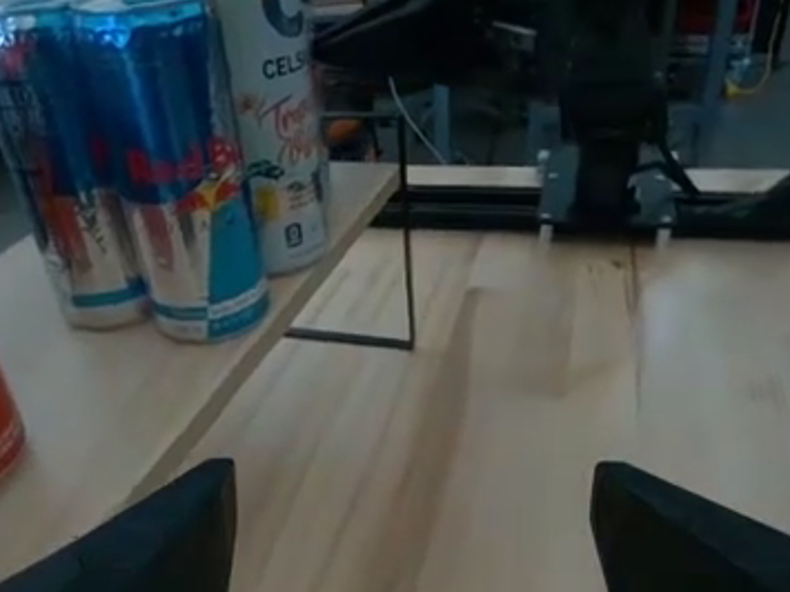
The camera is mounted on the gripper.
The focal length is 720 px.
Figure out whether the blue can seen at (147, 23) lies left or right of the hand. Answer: left
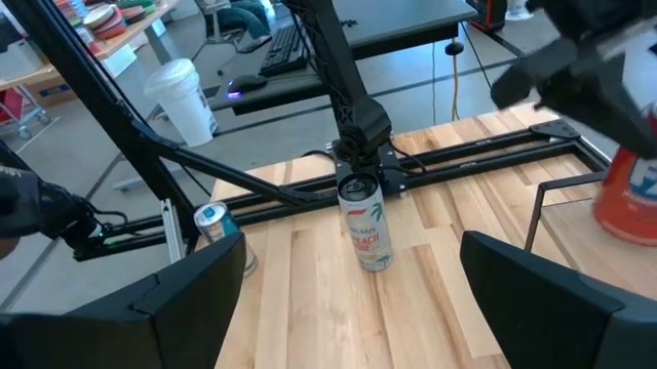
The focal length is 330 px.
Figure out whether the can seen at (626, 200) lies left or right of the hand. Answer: right
